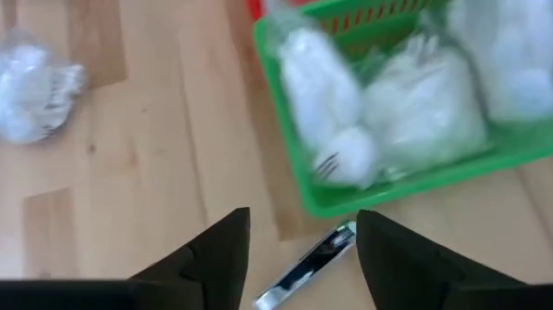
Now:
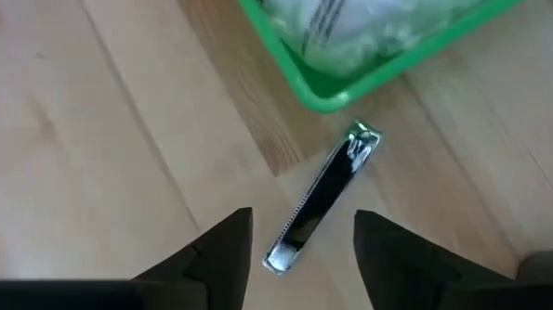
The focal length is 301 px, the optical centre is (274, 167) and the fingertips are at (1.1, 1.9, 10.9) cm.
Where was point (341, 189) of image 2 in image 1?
[324, 265]
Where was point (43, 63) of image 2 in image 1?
[145, 116]
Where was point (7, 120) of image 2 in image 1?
[110, 147]
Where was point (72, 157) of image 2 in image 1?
[143, 184]
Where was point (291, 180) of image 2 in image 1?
[291, 247]
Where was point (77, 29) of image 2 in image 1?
[174, 100]
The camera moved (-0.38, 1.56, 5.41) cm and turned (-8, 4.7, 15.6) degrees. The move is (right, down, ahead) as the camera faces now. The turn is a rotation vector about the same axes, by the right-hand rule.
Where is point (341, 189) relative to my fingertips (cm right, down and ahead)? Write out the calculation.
In image 1: (324, 265)
Lens distortion: small
Corrected for the turn = (324, 265) rotated by (8, -4.7, -15.6) degrees = (316, 207)
Parallax in x = 316 - 341 = -25 px
Pixels from centre = 316 - 274 = 42 px
Depth = (focal length × move right - pixels from centre × move ahead) / parallax = (301 × (-0.38) - 42 × 5.41) / (-25) = (-114.38 - 227.22) / (-25) = -341.6 / (-25) = 13.7 cm
Right of the camera = (x - centre x) × depth / focal length = (341 - 274) × 13.7 / 301 = 3.0 cm
Down from the camera = (y - centre y) × depth / focal length = (189 - 167) × 13.7 / 301 = 1.0 cm
Offset = (right, down, depth) - fingertips = (3.0, 1.0, 13.7) - (1.1, 1.9, 10.9) = (1.9, -0.9, 2.8) cm
Between the fingers? no
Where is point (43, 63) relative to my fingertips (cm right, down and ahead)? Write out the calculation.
In image 1: (145, 116)
Lens distortion: small
Corrected for the turn = (145, 116) rotated by (8, -4.7, -15.6) degrees = (95, 112)
Parallax in x = 95 - 43 = 52 px
Pixels from centre = 95 - 274 = -179 px
Depth = (focal length × move right - pixels from centre × move ahead) / parallax = (301 × (-0.38) - (-179) × 5.41) / 52 = (-114.38 - (-968.39)) / 52 = 854.01 / 52 = 16.4 cm
Right of the camera ≈ -12.8 cm
Down from the camera ≈ -5.8 cm
Offset = (right, down, depth) - fingertips = (-12.8, -5.8, 16.4) - (1.1, 1.9, 10.9) = (-13.9, -7.7, 5.5) cm
Between the fingers? no
